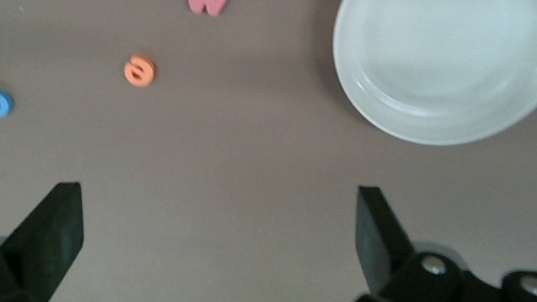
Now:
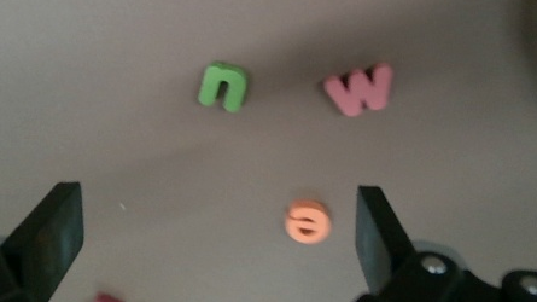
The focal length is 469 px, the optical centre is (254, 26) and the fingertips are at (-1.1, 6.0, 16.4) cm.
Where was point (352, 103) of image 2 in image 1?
[198, 4]
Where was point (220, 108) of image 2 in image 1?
out of view
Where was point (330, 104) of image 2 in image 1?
out of view
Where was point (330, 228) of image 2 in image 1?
[151, 79]
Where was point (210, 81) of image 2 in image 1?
out of view
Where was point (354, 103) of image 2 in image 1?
[199, 4]
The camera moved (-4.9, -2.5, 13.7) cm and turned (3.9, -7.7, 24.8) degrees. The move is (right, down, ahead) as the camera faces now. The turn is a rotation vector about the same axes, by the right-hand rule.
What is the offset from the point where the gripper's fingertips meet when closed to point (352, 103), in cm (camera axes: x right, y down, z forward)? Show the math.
Match in image 1: (198, 4)
Lens distortion: small
With the camera's turn undone = (198, 4) rotated by (-3.9, 7.7, -24.8) degrees = (262, 47)
Disparity in x = 262 - 352 = -90 px
Pixels from centre = 262 - 254 = 8 px
Depth = (focal length * move right - pixels from centre * move ahead) / disparity = (469 * (-4.9) - 8 * 13.7) / (-90) = (-2298.1 - 109.6) / (-90) = -2407.7 / (-90) = 26.8 cm
Right of the camera = (x - centre x) * depth / focal length = (352 - 254) * 26.8 / 469 = 5.6 cm
Down from the camera = (y - centre y) * depth / focal length = (103 - 26) * 26.8 / 469 = 4.4 cm
From the fingertips = (right, down, depth) - fingertips = (5.6, 4.4, 26.8) - (-1.1, 6.0, 16.4) = (6.7, -1.6, 10.4) cm
Between the fingers? no
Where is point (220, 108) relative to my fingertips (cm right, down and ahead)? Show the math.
Match in image 1: out of view, so can't triangulate
Depth by eye ≈ 27.0 cm
Right of the camera = (x - centre x) * depth / focal length = (220 - 254) * 27.0 / 469 = -2.0 cm
Down from the camera = (y - centre y) * depth / focal length = (108 - 26) * 27.0 / 469 = 4.7 cm
From the fingertips = (right, down, depth) - fingertips = (-2.0, 4.7, 27.0) - (-1.1, 6.0, 16.4) = (-0.9, -1.3, 10.6) cm
Between the fingers? no
